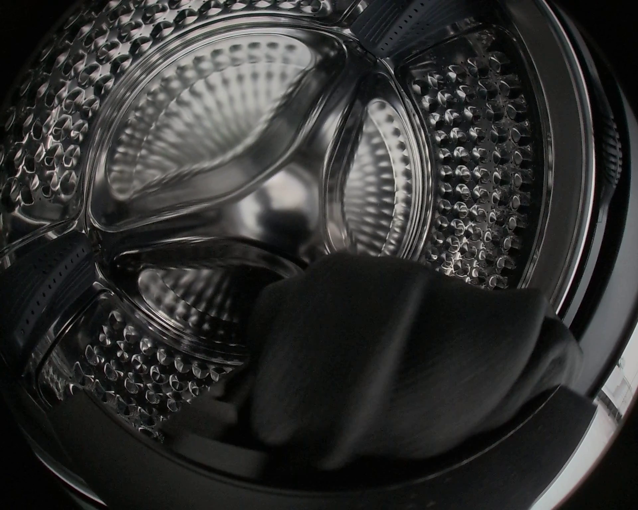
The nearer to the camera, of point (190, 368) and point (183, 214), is point (183, 214).
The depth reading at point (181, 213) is 14.1 centimetres.
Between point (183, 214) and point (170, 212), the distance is 1.4 centimetres.
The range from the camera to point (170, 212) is 13.6 centimetres.
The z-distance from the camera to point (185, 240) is 15.1 centimetres.
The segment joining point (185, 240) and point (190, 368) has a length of 18.6 centimetres.
